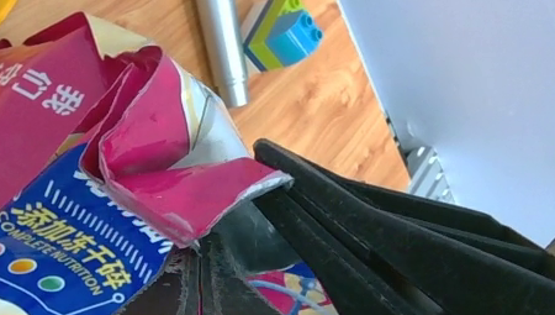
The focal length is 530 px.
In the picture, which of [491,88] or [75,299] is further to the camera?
[491,88]

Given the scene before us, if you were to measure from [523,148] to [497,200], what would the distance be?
0.101 m

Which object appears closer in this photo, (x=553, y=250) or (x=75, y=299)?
(x=553, y=250)

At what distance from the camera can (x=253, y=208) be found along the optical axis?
0.485 feet

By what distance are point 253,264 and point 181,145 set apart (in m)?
0.040

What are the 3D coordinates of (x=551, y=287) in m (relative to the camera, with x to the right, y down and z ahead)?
(0.051, 0.024, 0.106)

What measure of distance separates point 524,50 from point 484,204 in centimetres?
24.8

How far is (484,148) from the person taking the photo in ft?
2.395

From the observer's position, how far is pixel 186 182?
0.427 feet

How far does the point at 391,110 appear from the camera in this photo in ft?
2.512

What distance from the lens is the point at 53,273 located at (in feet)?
0.709

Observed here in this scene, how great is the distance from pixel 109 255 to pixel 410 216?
12.4cm

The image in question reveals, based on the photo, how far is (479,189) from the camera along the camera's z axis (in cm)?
77.7

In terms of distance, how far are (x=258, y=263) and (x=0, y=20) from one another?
0.281 m

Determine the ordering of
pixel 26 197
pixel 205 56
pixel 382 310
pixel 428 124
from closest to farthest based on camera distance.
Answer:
pixel 382 310 < pixel 26 197 < pixel 205 56 < pixel 428 124

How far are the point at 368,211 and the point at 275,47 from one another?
34.8 centimetres

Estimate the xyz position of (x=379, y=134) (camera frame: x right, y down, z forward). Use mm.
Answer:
(120, -28, 674)

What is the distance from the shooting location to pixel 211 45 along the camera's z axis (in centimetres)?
45.8

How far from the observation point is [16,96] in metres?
0.221

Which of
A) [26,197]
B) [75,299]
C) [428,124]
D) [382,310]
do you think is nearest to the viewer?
[382,310]

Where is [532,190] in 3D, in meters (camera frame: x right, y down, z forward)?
(0.325, 0.044, 0.735)

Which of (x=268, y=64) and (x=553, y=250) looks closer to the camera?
(x=553, y=250)

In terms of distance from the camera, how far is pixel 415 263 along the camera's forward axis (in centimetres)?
12.0
